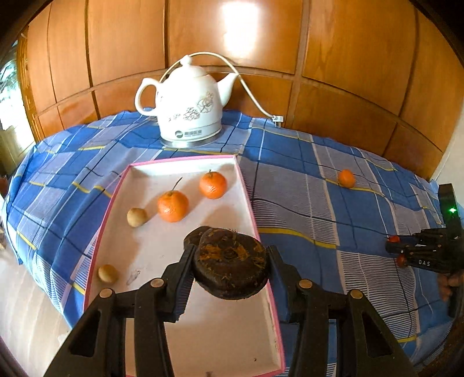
Estimate where the white kettle is relative to the camera in 3D, returning x, y, z in m with axes x right, y down, z forward. -0.076, -0.193, 0.296
